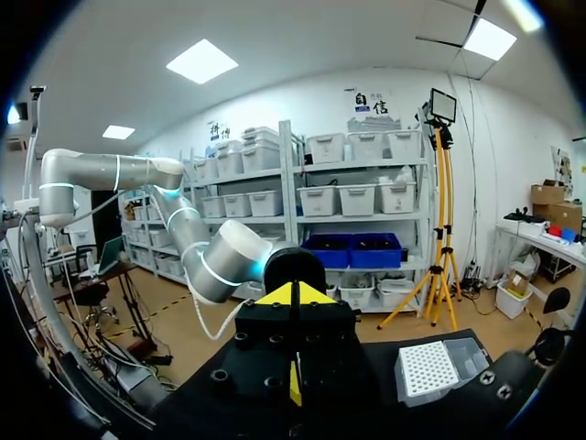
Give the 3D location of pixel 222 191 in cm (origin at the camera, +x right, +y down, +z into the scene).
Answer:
(-98.3, -30.7, 238.8)

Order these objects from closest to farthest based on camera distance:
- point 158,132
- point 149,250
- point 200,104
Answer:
point 200,104 → point 149,250 → point 158,132

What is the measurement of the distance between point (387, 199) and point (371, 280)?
0.774 meters

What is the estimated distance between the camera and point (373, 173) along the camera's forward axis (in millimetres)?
1736

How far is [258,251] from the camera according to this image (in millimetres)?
344

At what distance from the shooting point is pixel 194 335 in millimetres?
1310

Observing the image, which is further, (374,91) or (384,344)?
(374,91)

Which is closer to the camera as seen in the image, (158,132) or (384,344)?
(384,344)

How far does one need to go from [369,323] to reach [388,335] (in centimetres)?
24.5

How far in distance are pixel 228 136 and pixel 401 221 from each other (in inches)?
93.82

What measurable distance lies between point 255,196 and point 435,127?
5.288 ft

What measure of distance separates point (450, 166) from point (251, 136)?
1.843m

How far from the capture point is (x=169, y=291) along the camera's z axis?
2107mm

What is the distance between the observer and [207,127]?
247.7 centimetres

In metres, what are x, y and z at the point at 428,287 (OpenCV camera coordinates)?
(1.158, 0.644, 1.332)

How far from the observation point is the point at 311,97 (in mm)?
1968

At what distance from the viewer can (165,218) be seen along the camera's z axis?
43.2 cm

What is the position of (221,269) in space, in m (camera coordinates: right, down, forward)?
(-0.134, 0.096, 0.313)

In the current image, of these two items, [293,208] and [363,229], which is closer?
[293,208]

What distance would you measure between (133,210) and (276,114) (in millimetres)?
3166

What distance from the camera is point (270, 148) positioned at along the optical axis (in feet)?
5.739

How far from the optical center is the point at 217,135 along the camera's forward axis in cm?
241.7

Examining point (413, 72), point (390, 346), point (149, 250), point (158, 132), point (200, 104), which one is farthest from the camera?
point (158, 132)
